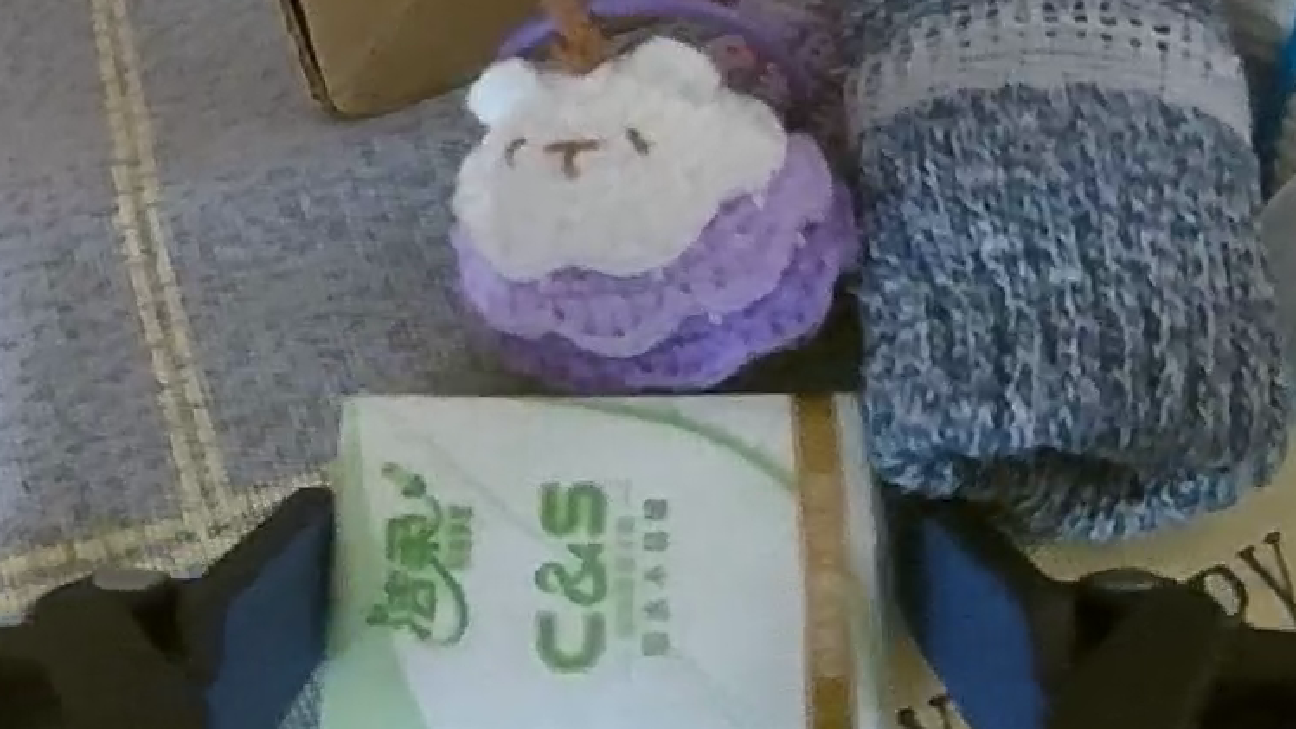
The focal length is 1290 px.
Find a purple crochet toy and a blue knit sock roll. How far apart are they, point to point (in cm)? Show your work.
Purple crochet toy: at (649, 231), depth ~ 14.2 cm
Blue knit sock roll: at (1063, 286), depth ~ 13.8 cm
Offset across the image ~ 4.7 cm
Depth offset = 14.2 - 13.8 = 0.4 cm
Total distance = sqrt(offset across the image**2 + depth offset**2) = sqrt(4.7**2 + 0.4**2) = 4.7 cm
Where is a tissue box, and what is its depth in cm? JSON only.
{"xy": [573, 591], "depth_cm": 13.1}
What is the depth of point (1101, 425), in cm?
12.8
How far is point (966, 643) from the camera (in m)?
0.114
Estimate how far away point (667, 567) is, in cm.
13.2
